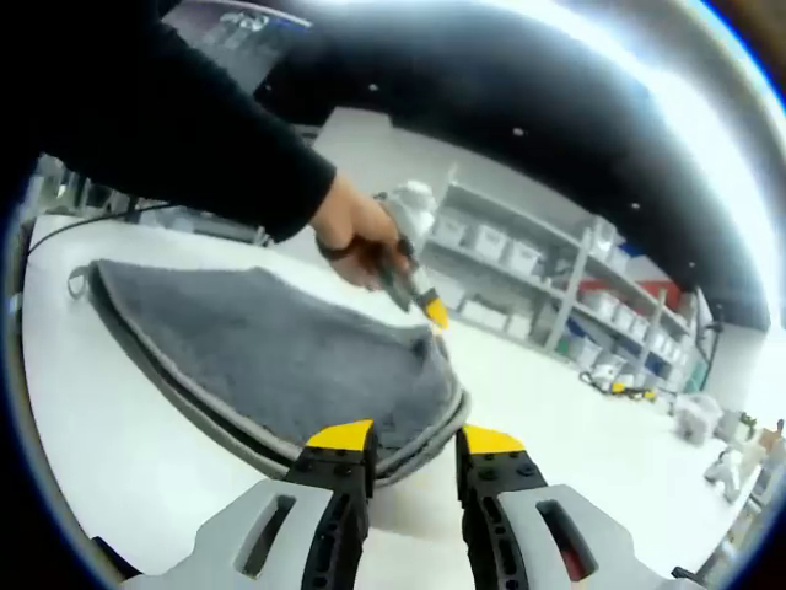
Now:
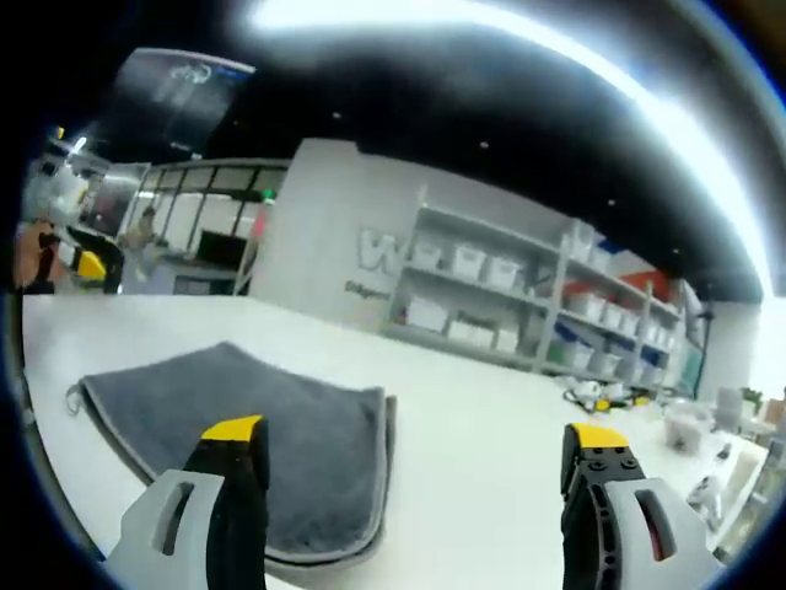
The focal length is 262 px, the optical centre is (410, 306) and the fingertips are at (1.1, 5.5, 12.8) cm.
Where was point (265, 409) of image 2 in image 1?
[305, 330]
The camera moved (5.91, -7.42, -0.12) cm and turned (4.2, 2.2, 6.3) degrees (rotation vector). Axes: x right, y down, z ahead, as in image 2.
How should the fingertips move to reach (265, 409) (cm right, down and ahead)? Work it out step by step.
Same point in image 1: (305, 330)
Lens distortion: too large to triangulate
Depth by eye ~ 28.2 cm
Right of the camera ~ -18.7 cm
Down from the camera ~ 13.4 cm
Offset = (right, down, depth) - fingertips = (-18.7, 13.4, 28.2) - (1.1, 5.5, 12.8) = (-19.8, 7.9, 15.4) cm
Between the fingers? no
